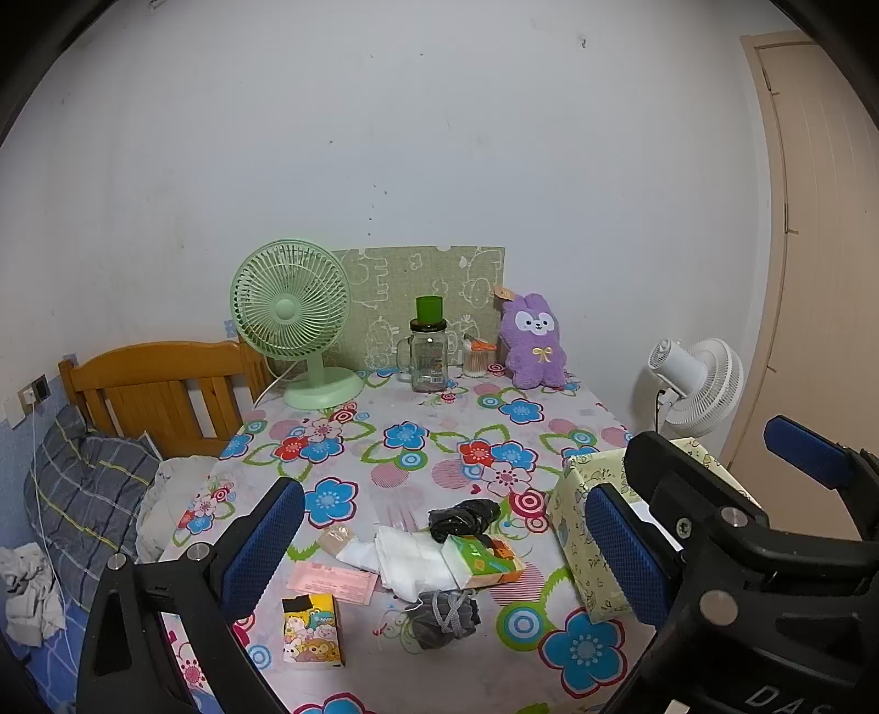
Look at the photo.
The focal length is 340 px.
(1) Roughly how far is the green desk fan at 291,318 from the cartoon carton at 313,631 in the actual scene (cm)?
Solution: 44.8 cm
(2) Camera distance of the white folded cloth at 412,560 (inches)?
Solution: 11.1 in
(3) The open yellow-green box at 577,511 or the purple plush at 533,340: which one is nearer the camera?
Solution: The open yellow-green box
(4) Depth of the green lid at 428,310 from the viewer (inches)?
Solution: 24.8 in
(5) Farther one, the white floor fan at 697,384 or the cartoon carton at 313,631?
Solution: The white floor fan
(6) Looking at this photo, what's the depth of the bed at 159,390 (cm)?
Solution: 70.8 cm
